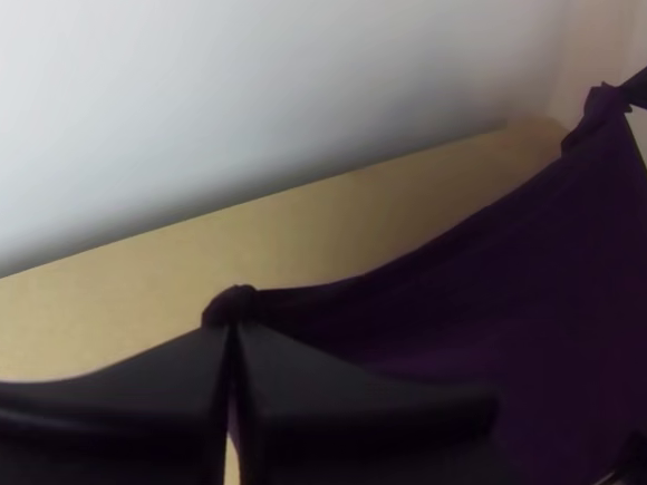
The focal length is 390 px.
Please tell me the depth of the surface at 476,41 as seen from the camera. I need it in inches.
24.7
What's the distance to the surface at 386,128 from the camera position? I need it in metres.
0.645
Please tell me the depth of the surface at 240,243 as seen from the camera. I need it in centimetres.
39.1
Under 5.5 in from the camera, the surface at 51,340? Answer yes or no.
no
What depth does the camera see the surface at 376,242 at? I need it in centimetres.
42.1
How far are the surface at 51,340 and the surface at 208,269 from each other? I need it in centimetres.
16.8
